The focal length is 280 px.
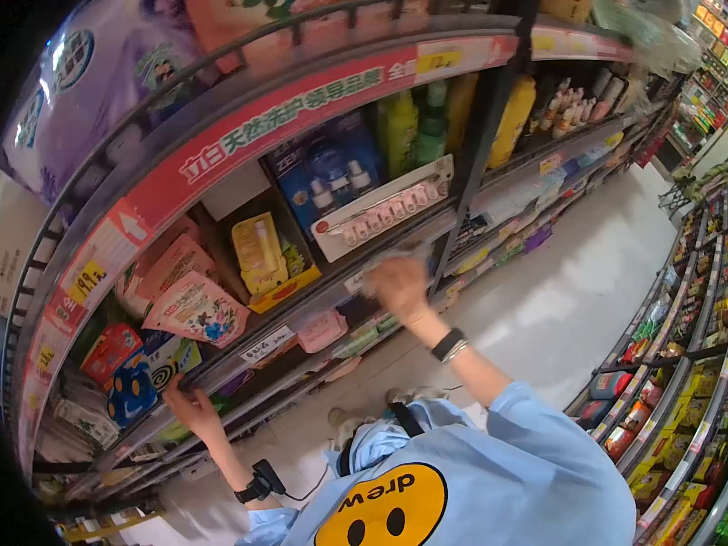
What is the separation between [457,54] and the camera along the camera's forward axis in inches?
6.17

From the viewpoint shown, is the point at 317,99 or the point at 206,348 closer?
the point at 317,99

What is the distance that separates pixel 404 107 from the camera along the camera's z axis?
30.5 centimetres

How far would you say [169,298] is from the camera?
281 mm

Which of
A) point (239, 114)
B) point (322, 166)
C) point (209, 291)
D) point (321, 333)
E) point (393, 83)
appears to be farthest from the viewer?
point (321, 333)

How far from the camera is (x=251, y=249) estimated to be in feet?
1.336

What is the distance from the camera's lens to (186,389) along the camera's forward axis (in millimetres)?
367

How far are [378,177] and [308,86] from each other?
29.7 cm

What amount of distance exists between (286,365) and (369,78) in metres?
0.711

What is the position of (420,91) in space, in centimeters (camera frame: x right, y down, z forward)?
(6.5, -23.8, 30.6)

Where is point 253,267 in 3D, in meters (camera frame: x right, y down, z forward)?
(-0.172, -0.009, 0.411)

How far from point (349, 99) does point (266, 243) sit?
0.938 ft

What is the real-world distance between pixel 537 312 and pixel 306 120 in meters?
1.638

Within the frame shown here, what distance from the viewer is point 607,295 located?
1.297 metres

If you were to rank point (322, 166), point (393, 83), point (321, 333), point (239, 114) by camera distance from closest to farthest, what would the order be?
point (239, 114) < point (393, 83) < point (322, 166) < point (321, 333)

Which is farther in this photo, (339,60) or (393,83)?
(393,83)

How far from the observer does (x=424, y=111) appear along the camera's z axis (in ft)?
1.074

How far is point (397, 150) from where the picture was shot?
37.5cm

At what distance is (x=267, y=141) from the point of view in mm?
154

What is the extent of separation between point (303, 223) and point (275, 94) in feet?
0.974

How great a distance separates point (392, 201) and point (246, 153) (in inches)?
11.16

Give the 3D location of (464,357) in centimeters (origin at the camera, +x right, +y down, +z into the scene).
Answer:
(15.8, 13.5, 41.2)

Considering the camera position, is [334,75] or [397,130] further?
[397,130]
